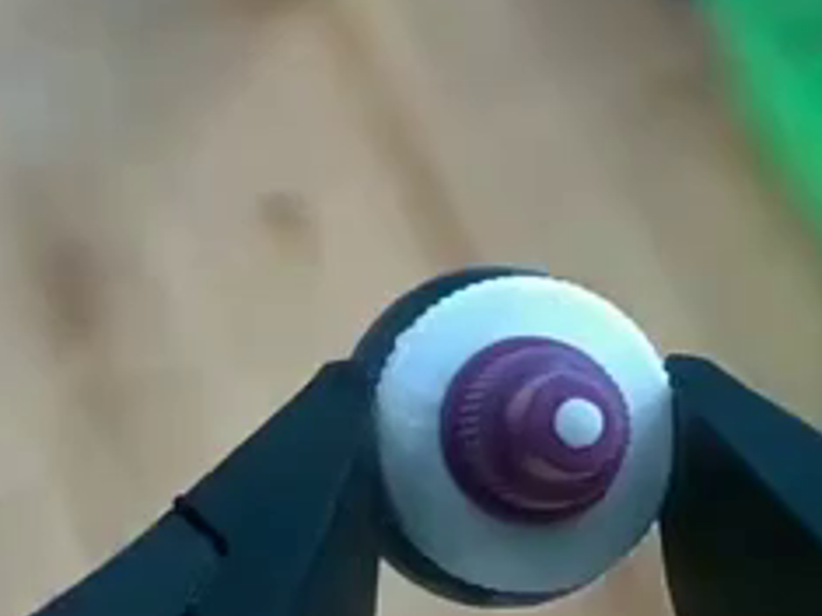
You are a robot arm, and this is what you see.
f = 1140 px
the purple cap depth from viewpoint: 9.0 cm
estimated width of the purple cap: 1.5 cm
